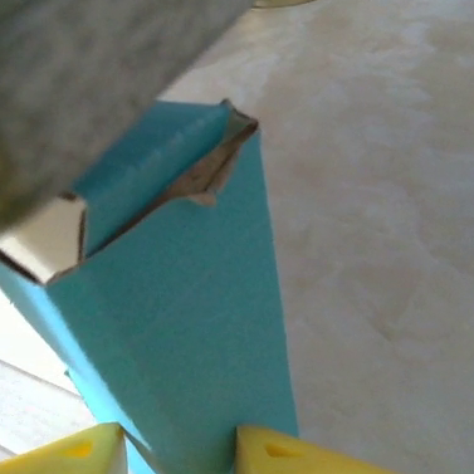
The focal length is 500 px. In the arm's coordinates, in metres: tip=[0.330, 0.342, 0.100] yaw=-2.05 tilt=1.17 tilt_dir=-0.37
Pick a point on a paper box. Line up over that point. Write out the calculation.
Paper box: pixel (155, 301)
Going straight down, the gripper lands at: (179, 449)
Error right in the image ≈ 0.006 m, after correcting for the viewing angle (in raw pixels, the point is left of the landing spot)
Error up in the image ≈ 0.004 m
Image right, in the arm's axes = (cos(yaw), sin(yaw)) = (cos(-2.05), sin(-2.05)) = (-0.461, -0.887)
Image up, in the arm's axes = (-sin(yaw), cos(yaw)) = (0.887, -0.461)
Move = error right · image right + error up · image up = 0.006 · (-0.461, -0.887) + 0.004 · (0.887, -0.461) = (0.001, -0.007) m
Target = tip + move = (0.330, 0.342) + (0.001, -0.007) = (0.331, 0.335) m
Length of the move = √(0.001² + (-0.007)²) = 0.007 m
Lined up before moving (within 0.02 m)? 0.007 < 0.02, so yes
